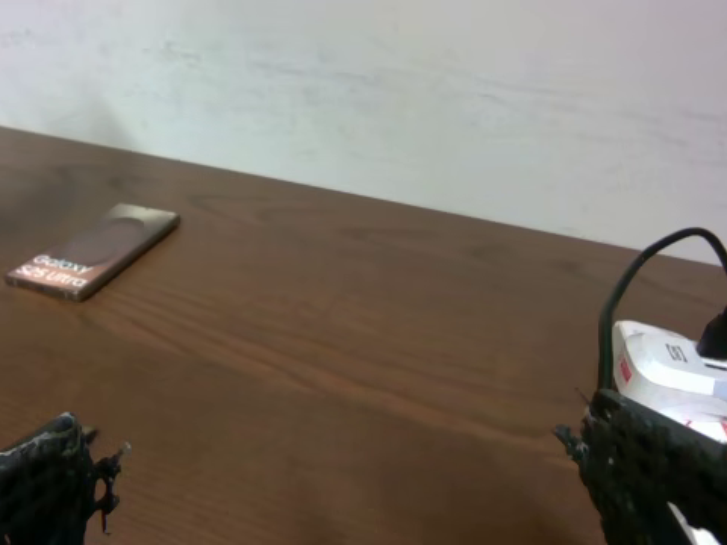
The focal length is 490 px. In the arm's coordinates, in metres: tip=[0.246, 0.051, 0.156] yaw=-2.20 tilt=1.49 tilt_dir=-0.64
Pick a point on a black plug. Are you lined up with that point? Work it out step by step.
Black plug: pixel (724, 327)
Spot straight below the gripper: below the picture
Error right in the picture: about 0.247 m
Error up in the picture: about 0.174 m
Picture right, in the arm's axes = (cos(yaw), sin(yaw)) = (cos(-2.20), sin(-2.20)) = (-0.589, -0.808)
Picture up, in the arm's axes = (-sin(yaw), cos(yaw)) = (0.808, -0.589)
Move = error right * picture right + error up * picture up = 0.247 * (-0.589, -0.808) + 0.174 * (0.808, -0.589) = (-0.005, -0.302) m
Target = tip + move = (0.246, 0.051) + (-0.005, -0.302) = (0.241, -0.251) m
Length of the move = sqrt((-0.005)^2 + (-0.302)^2) = 0.302 m
Lined up (within 0.02 m)? 0.302 >= 0.02, so no
